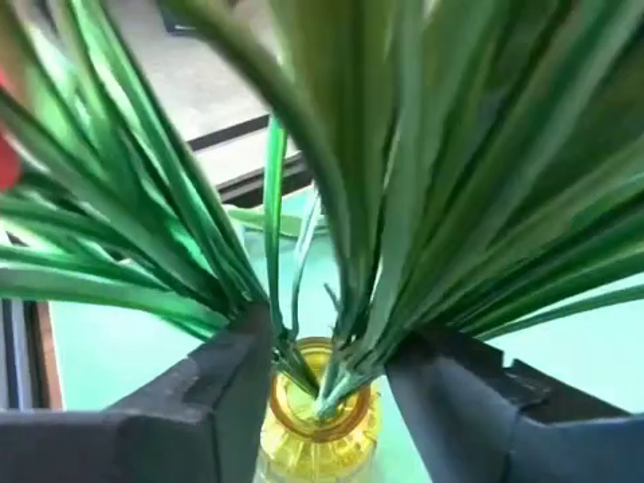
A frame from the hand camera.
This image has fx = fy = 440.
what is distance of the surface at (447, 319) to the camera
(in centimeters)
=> ~9.1 centimeters.
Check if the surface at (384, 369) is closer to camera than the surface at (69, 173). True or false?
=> False.
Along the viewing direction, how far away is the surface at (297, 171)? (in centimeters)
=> ~34.7 centimeters.
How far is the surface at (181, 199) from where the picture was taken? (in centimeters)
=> ~8.8 centimeters.
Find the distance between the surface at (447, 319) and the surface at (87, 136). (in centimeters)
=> ~7.9 centimeters.
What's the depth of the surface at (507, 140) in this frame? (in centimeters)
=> ~7.2 centimeters.
